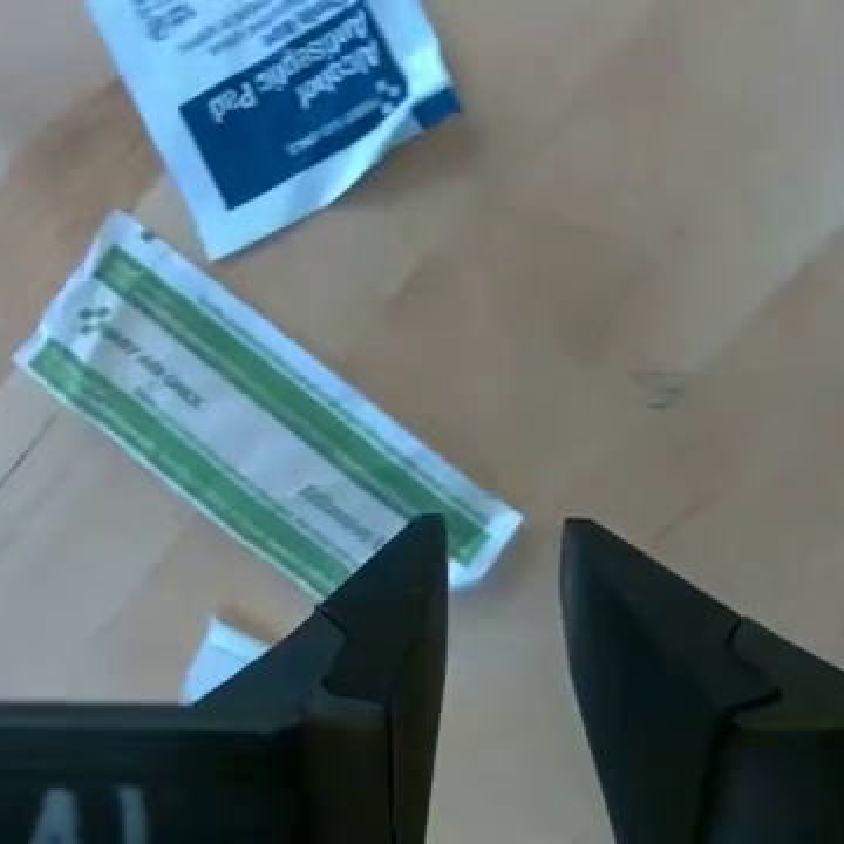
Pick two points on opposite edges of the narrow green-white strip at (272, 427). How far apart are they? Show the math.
Actual size: about 3.5 cm
Endpoints: (206, 514), (321, 365)
Apparent size = sqrt((321 - 206)^2 + (514 - 365)^2) = 188 px
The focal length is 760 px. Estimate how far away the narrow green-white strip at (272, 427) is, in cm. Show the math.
Depth = focal length * actual size / apparent size = 760 * 3.5 / 188 = 14.1 cm
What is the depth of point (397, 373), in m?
0.130
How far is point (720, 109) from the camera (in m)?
0.117
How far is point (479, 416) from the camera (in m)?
0.129
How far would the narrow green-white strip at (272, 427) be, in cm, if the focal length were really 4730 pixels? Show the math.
Depth = focal length * actual size / apparent size = 4730 * 3.5 / 188 = 88.1 cm
